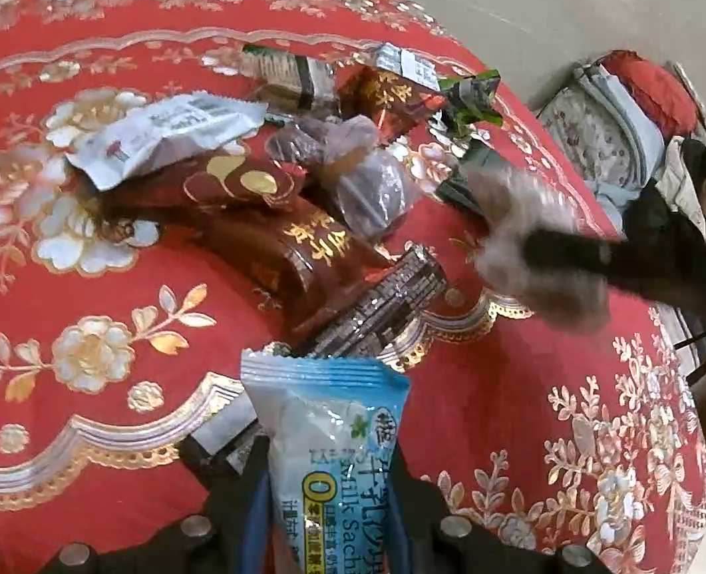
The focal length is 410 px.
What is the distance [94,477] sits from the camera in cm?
10.0

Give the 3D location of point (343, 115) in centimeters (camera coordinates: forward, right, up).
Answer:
(22.4, -0.4, 10.0)

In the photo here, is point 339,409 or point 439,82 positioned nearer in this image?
point 339,409

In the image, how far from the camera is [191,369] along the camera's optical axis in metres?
0.133

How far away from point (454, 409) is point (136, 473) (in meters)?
0.130

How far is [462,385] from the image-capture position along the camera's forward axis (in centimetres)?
17.8

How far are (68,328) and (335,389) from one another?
0.099 metres

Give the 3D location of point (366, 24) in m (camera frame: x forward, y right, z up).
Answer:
(0.361, 0.019, 0.273)

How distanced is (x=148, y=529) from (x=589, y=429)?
22.9cm

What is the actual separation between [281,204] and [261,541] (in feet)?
0.361

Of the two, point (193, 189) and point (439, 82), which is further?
point (439, 82)

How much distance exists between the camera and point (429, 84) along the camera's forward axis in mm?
287

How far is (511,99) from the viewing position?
15.91 inches

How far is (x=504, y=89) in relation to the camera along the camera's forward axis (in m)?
0.415

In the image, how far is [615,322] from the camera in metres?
0.269

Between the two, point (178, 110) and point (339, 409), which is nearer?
point (339, 409)

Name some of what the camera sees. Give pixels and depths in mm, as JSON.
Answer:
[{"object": "blue Sachima packet", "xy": [329, 471], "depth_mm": 92}]

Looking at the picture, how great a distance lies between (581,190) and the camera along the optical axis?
1.177ft
